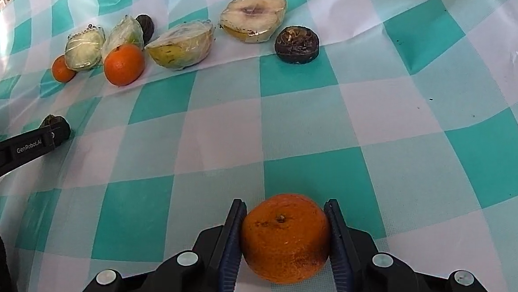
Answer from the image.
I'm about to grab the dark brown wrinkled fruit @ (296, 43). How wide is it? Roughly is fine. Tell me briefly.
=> It measures about 35 millimeters.
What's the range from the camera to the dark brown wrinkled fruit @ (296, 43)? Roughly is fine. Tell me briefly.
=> About 204 millimeters from the camera.
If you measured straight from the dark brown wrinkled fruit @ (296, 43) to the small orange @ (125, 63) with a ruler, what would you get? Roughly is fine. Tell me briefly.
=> My estimate is 163 millimeters.
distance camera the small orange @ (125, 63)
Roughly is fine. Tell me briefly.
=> About 225 millimeters from the camera.
